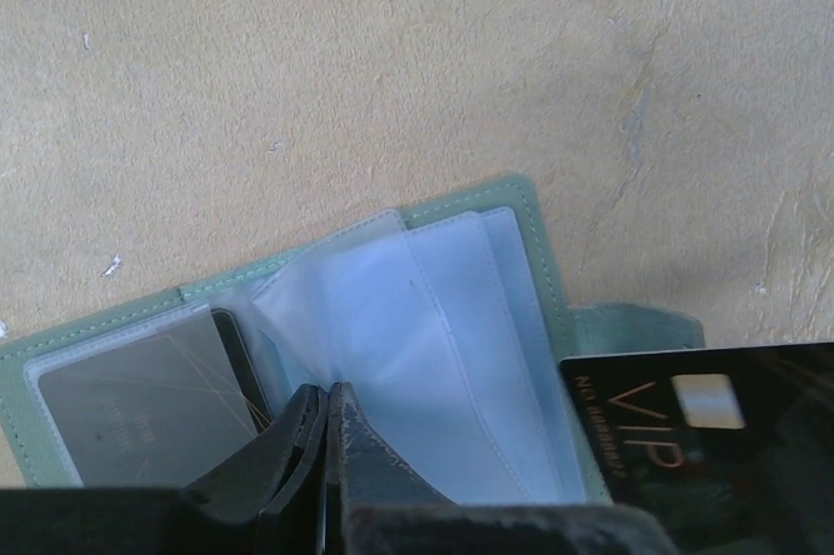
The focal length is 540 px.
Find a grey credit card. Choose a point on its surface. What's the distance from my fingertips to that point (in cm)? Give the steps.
Where the fingertips would meet: at (328, 396), depth ≈ 14.8 cm
Grey credit card: at (151, 411), depth ≈ 15.0 cm
Forward = object depth − fingertip depth = 15.0 − 14.8 = 0.2 cm
Right of the fingertips ≈ -5.0 cm
Down from the fingertips ≈ 0.5 cm
Straight-line distance = √(forward² + right² + down²) = √(0.2² + (-5.0)² + 0.5²) = 5.0 cm
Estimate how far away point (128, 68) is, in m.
0.14
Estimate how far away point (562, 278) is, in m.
0.16
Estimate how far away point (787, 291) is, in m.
0.16
